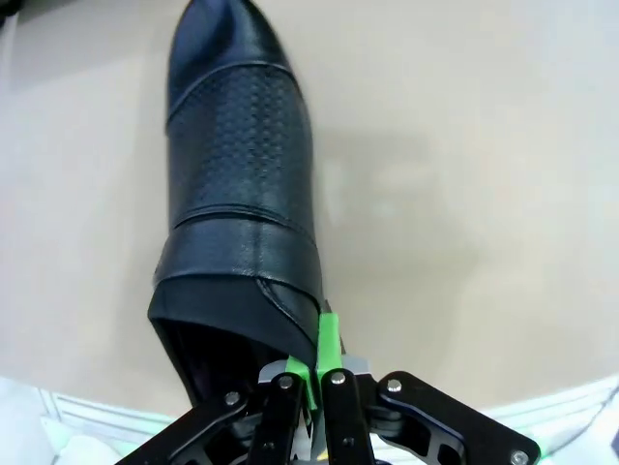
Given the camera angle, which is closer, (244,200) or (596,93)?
(244,200)

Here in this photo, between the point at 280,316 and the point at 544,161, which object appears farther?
the point at 544,161

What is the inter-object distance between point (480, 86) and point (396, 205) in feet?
0.336

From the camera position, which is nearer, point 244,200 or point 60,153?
point 244,200

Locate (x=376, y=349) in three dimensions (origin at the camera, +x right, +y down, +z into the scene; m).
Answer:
(0.047, 0.080, 0.243)

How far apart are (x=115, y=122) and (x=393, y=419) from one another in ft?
0.806

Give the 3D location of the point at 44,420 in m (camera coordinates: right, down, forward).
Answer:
(-0.475, 0.325, 0.431)

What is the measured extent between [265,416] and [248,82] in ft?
0.471

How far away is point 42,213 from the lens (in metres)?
0.230

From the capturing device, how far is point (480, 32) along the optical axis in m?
0.195

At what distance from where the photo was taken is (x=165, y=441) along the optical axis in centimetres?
8.1

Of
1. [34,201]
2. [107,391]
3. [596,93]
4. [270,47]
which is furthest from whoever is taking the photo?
[107,391]

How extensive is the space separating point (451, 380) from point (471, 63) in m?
0.235

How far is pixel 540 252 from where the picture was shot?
0.740 ft

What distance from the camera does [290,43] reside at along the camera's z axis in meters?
0.202

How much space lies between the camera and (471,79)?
203mm

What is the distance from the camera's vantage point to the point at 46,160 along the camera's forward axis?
221mm

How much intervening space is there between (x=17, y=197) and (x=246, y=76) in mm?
237

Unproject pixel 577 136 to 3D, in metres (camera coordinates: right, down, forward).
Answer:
(0.204, -0.078, 0.206)

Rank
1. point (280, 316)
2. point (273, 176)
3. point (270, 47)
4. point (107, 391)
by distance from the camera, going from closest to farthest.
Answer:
1. point (280, 316)
2. point (273, 176)
3. point (270, 47)
4. point (107, 391)

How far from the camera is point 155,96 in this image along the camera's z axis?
0.691 feet

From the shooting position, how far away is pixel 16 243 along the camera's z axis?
0.236 m

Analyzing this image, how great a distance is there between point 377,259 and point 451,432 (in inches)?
6.18
